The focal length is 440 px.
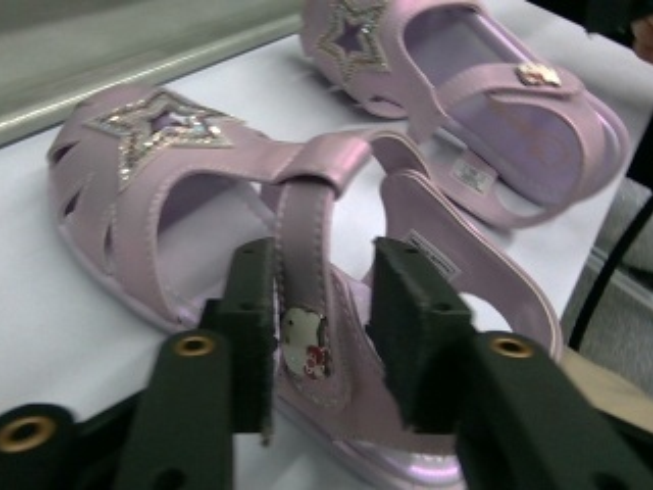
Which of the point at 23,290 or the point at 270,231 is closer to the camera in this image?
the point at 23,290

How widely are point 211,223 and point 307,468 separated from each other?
90mm

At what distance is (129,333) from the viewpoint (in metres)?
0.133

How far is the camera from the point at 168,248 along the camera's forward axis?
15.4 cm

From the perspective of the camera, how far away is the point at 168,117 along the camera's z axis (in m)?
0.132

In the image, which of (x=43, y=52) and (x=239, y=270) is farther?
(x=43, y=52)

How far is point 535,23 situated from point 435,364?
0.428 metres

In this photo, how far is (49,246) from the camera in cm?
14.3

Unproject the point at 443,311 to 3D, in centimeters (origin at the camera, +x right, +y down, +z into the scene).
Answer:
(1.9, 1.1, 7.3)

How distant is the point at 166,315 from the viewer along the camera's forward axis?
128mm

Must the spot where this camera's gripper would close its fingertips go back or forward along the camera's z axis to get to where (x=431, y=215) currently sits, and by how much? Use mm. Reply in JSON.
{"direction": "forward", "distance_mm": 19}

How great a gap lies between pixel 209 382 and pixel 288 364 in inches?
1.98

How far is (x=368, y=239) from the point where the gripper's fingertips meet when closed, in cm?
7.7

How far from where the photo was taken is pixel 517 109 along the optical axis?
0.207 m

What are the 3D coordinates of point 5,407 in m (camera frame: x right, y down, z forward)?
(-0.087, 0.044, 0.111)

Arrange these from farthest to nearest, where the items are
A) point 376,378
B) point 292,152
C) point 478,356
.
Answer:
1. point 292,152
2. point 376,378
3. point 478,356

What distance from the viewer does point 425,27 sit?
21.0 centimetres

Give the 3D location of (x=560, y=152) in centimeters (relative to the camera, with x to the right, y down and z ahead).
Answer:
(10.3, -4.1, 20.6)

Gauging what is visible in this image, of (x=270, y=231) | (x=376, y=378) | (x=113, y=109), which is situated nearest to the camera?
(x=376, y=378)

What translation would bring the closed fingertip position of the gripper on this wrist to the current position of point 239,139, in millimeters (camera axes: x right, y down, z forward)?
(-24, -37, 12)

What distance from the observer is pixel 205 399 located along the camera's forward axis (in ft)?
0.180

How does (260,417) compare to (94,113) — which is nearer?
(260,417)

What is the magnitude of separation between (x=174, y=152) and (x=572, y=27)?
438 millimetres

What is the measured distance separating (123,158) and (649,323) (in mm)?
1303

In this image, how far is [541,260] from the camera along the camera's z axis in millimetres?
210

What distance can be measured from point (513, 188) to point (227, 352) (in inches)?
8.19

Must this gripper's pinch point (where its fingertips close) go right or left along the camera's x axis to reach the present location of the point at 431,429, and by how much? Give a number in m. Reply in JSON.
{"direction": "right", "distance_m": 0.018}
